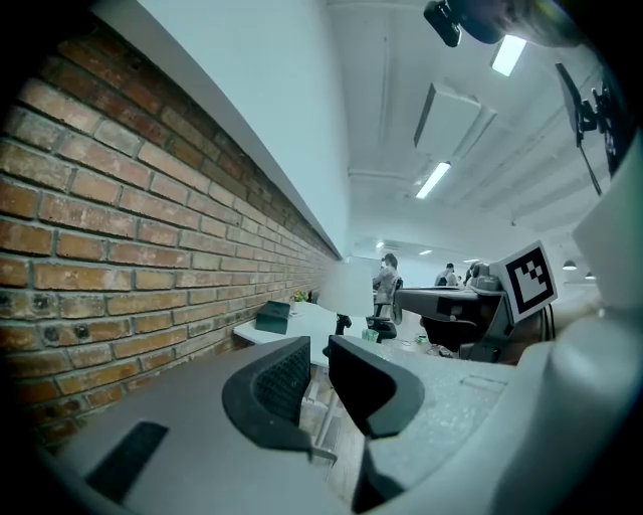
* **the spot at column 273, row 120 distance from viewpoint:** 0.4 m
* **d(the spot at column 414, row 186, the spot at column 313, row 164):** 2.9 m
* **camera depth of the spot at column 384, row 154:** 2.3 m
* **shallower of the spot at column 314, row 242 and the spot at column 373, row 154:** the spot at column 314, row 242
